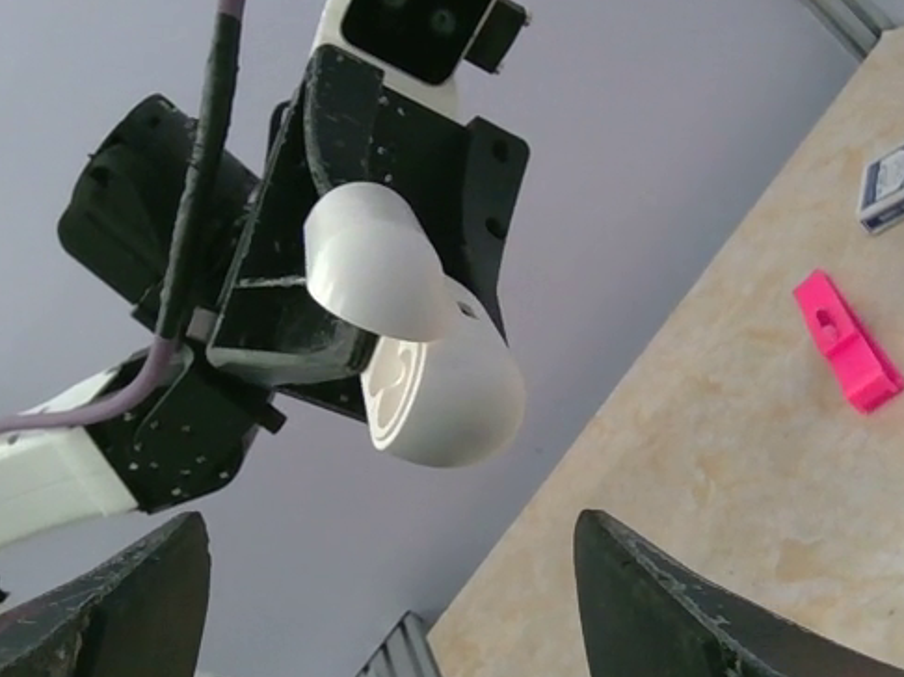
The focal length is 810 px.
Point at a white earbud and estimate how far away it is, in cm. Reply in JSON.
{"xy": [372, 265], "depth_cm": 12.9}
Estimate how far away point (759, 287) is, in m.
0.645
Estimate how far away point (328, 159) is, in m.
0.214
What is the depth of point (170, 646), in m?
0.120
